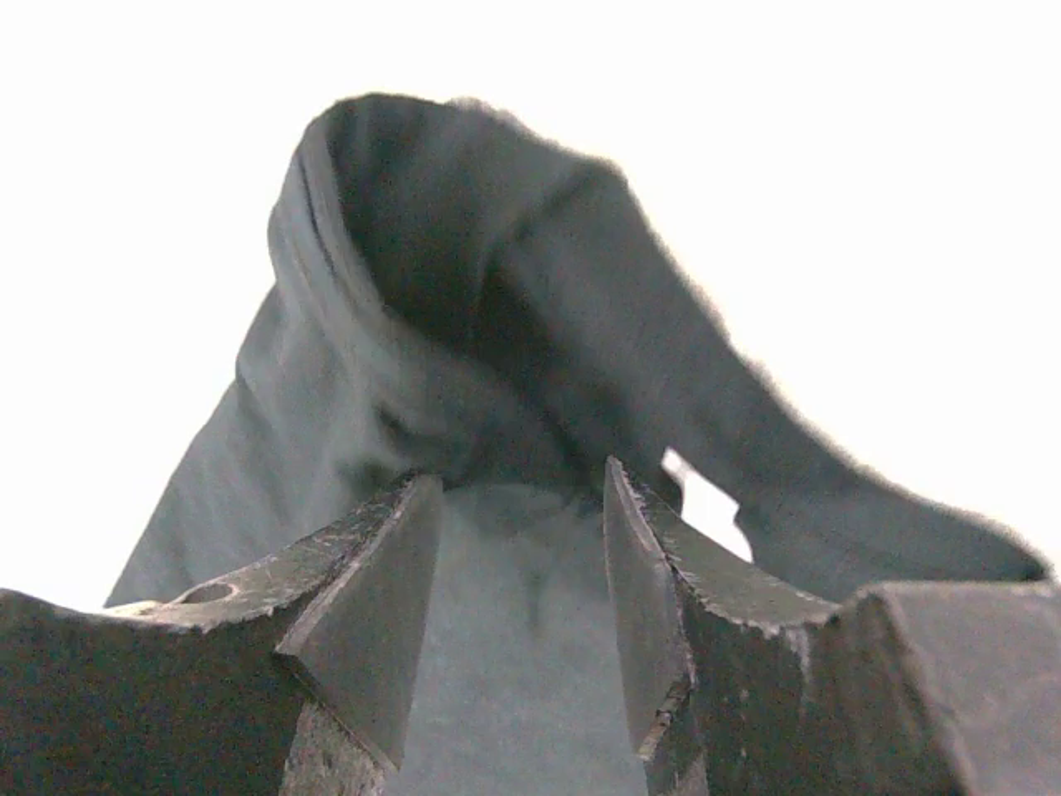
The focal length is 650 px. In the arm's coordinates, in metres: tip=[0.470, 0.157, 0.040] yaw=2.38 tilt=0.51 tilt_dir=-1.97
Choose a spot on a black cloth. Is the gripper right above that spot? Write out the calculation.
Black cloth: pixel (476, 319)
Where the gripper would land: (520, 475)
Gap right in the picture ≈ -0.007 m
Gap up in the picture ≈ 0.038 m
Picture right, in the arm's axes = (cos(yaw), sin(yaw)) = (cos(2.38), sin(2.38)) = (-0.724, 0.690)
Picture up, in the arm's axes = (-sin(yaw), cos(yaw)) = (-0.690, -0.724)
Move = gap right × picture right + gap up × picture up = -0.007 × (-0.724, 0.690) + 0.038 × (-0.690, -0.724) = (-0.021, -0.032) m
Target = tip + move = (0.470, 0.157) + (-0.021, -0.032) = (0.449, 0.125) m
Length of the move = √((-0.021)² + (-0.032)²) = 0.038 m
Lined up (within 0.02 m)? 0.038 ≥ 0.02, so no
